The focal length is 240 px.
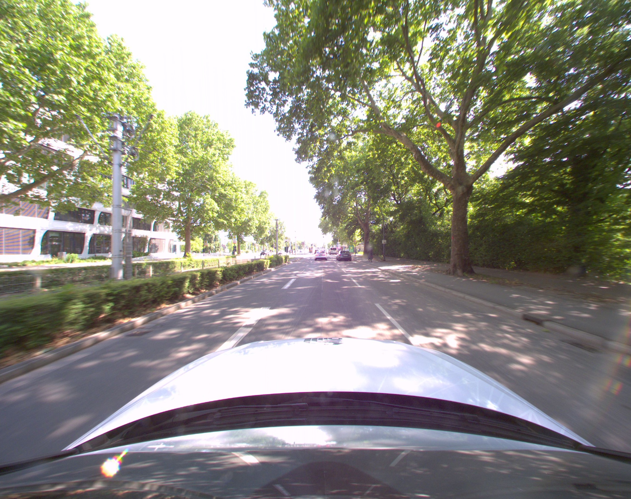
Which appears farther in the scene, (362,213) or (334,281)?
(362,213)

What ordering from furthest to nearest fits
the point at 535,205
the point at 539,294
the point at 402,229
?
the point at 402,229 → the point at 535,205 → the point at 539,294

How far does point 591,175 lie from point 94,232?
52.2 meters

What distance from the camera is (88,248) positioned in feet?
115

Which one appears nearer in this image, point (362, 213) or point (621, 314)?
point (621, 314)

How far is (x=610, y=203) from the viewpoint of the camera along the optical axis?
1017cm

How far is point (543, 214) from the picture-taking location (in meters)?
12.2

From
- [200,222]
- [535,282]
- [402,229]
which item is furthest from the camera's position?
[200,222]

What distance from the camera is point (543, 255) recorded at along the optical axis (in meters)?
11.3

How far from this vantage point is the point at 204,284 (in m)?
9.24

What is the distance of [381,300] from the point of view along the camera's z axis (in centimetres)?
724

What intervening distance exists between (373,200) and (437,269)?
10965 mm

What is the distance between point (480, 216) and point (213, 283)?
1669 centimetres

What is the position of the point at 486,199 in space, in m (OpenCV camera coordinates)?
(9.75, -2.79, 13.81)

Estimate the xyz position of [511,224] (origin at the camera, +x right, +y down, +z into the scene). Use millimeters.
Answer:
(10756, -1302, 13290)

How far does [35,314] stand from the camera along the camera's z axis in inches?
146

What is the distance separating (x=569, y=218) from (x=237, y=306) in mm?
13532

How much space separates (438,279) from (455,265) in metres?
1.86

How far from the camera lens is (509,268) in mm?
14713

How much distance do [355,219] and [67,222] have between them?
45507mm

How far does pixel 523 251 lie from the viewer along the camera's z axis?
12.2 metres

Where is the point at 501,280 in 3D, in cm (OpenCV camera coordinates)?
(768, 136, 1001)

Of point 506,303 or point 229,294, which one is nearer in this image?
point 506,303
